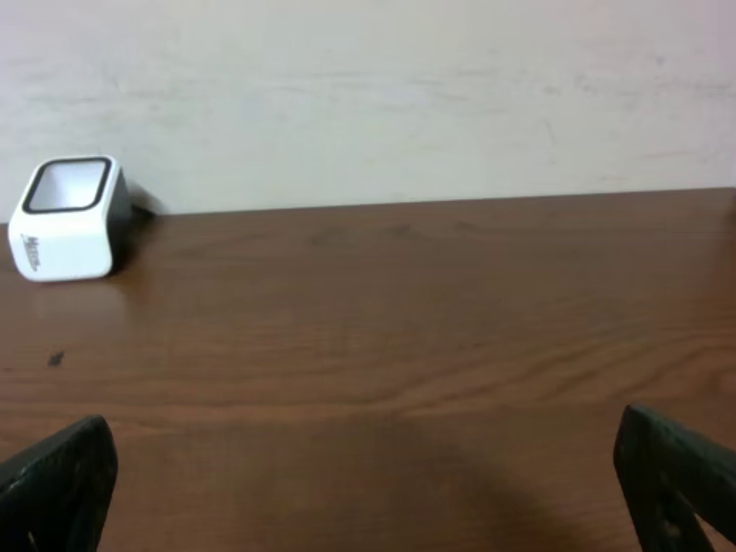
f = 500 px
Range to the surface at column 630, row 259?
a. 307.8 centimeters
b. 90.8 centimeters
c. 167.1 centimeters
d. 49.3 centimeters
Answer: d.
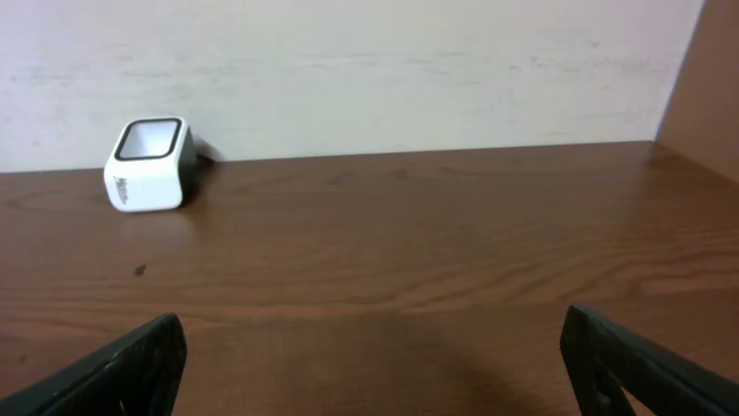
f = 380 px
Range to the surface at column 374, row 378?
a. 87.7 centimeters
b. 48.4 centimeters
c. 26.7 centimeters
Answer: c.
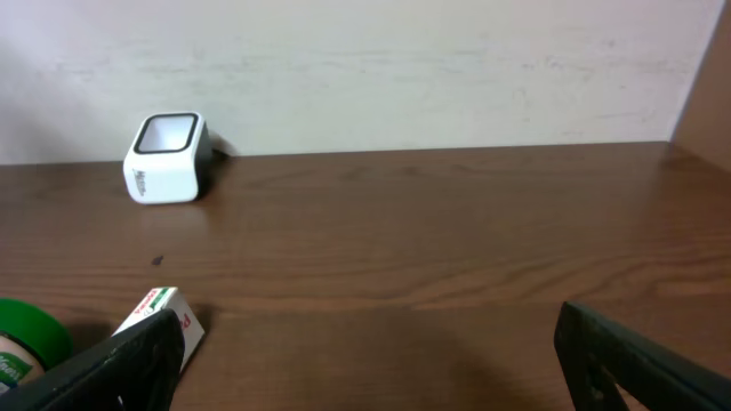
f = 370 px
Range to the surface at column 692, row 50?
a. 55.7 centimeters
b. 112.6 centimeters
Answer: a.
